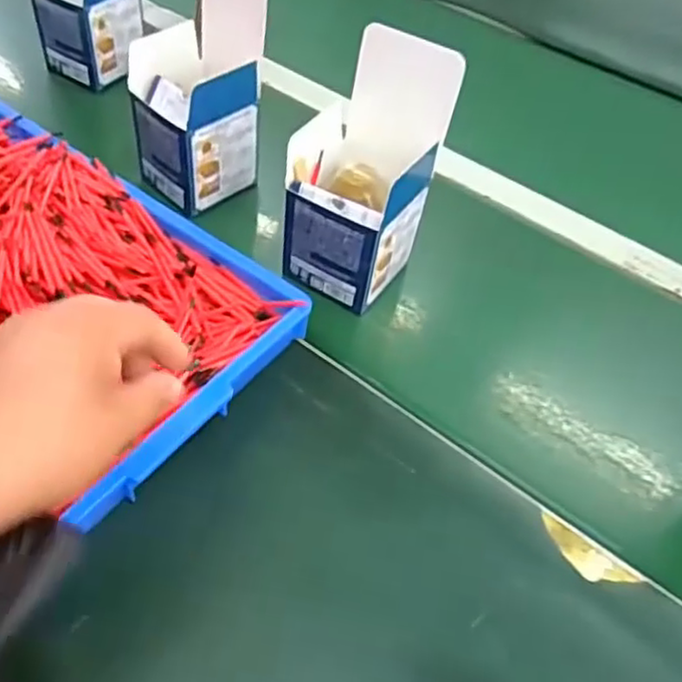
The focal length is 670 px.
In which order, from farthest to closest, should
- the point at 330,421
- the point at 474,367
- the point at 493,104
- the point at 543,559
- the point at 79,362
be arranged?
1. the point at 474,367
2. the point at 493,104
3. the point at 330,421
4. the point at 543,559
5. the point at 79,362

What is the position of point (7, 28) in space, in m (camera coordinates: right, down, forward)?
(-0.666, -0.619, 1.295)

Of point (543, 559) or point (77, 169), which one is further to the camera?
point (77, 169)

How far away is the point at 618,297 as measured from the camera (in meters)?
1.12

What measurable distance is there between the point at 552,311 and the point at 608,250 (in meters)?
0.57

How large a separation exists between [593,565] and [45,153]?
51.3cm

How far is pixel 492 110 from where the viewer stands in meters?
0.92

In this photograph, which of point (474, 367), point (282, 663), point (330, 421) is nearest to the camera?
point (282, 663)

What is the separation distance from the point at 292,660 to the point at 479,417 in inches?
37.95

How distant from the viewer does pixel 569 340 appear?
3.940ft

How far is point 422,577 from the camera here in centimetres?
43.1

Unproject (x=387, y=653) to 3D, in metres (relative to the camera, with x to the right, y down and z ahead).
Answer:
(0.026, 0.187, 0.395)

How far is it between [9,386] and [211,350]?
0.21 meters

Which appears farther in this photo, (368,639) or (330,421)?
(330,421)

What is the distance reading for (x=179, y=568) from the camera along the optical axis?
0.42m

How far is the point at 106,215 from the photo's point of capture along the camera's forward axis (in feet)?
1.66

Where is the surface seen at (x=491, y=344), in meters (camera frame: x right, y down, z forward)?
(0.275, 0.010, 1.292)

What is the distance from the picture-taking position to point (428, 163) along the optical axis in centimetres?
51.2

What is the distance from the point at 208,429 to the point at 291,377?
0.249ft

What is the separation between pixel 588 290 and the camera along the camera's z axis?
1.15 m

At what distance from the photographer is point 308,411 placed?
1.607ft

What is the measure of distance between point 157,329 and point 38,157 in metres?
0.29

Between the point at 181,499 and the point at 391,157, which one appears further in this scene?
the point at 391,157
